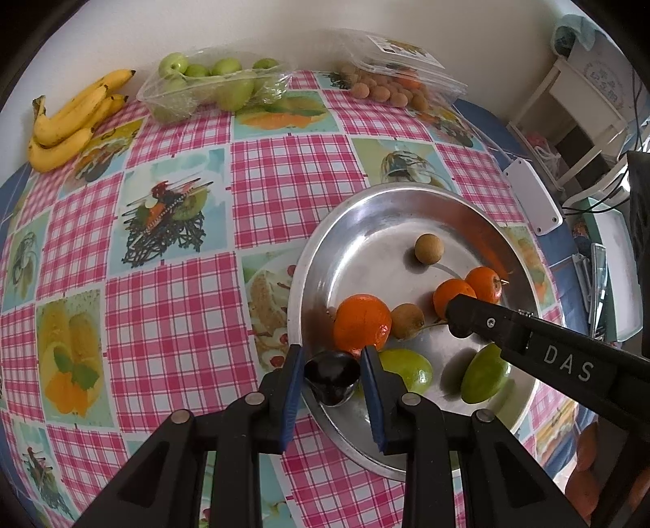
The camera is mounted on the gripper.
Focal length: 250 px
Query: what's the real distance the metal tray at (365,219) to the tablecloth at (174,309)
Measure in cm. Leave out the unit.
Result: 16.1
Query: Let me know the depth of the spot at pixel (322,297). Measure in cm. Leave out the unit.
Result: 17.3
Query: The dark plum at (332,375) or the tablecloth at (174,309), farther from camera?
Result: tablecloth
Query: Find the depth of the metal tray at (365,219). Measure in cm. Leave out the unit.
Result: 18.9
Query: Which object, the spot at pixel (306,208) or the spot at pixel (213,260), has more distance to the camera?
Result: spot at pixel (306,208)
